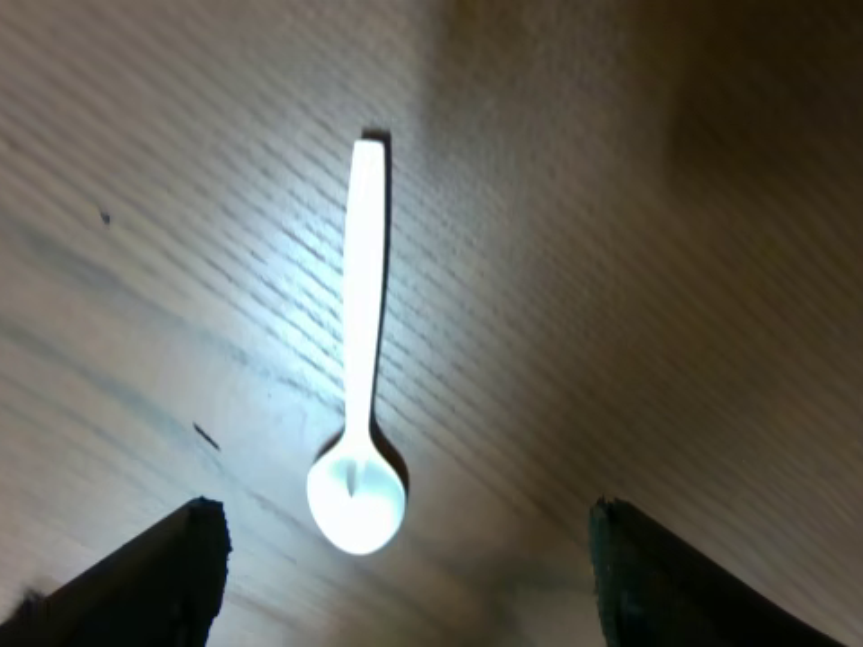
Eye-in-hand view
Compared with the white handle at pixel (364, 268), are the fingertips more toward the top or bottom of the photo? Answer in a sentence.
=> The fingertips are closer to the bottom edge than the white handle at pixel (364, 268).
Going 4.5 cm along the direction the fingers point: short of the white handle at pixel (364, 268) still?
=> yes
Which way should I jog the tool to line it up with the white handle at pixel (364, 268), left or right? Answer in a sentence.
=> The white handle at pixel (364, 268) lies to the gripper's left.
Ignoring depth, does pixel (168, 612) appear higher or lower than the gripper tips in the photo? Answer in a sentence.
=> Pixel (168, 612) is lower in the photo.
